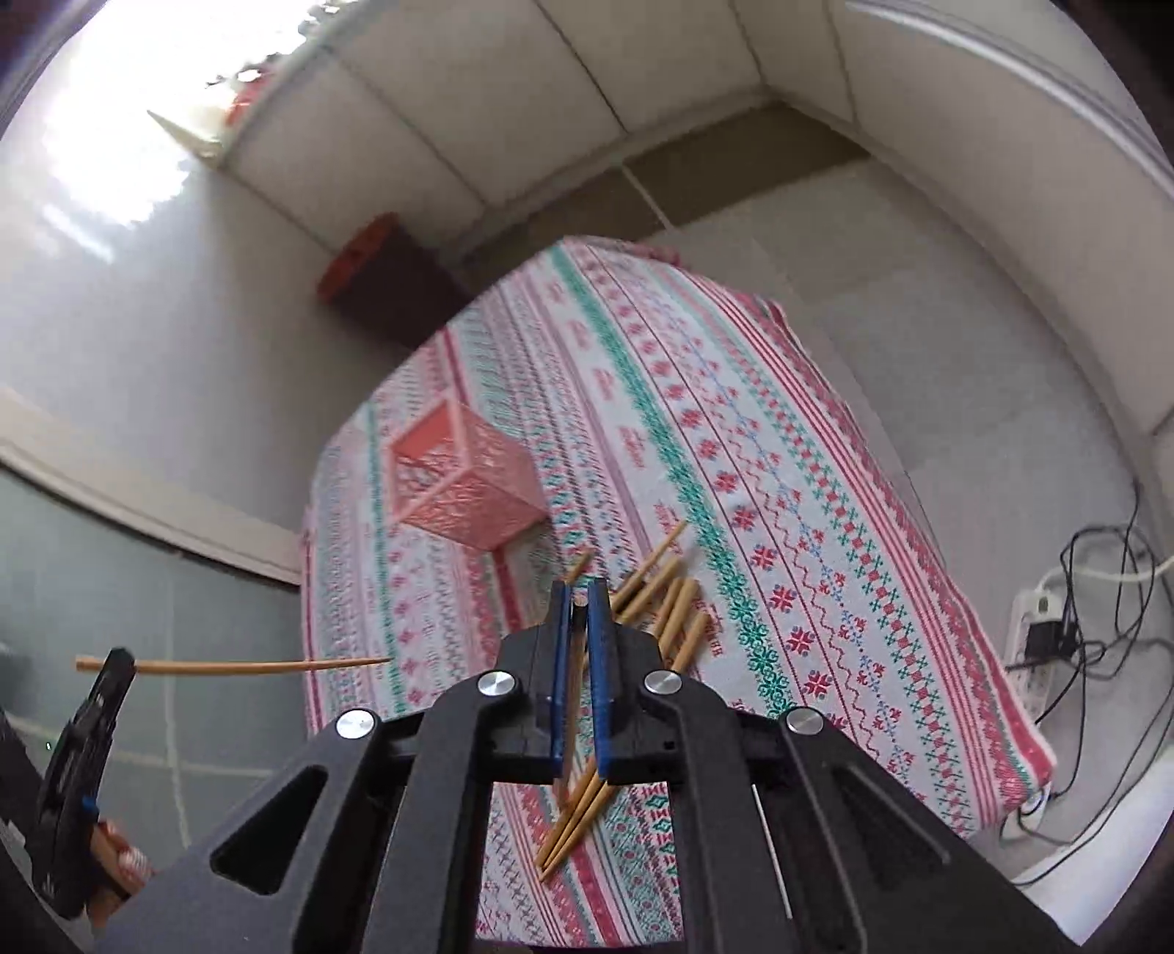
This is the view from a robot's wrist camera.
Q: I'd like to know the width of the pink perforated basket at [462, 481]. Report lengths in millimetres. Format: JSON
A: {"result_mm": 124}
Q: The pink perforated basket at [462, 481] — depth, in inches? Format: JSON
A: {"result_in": 11.2}
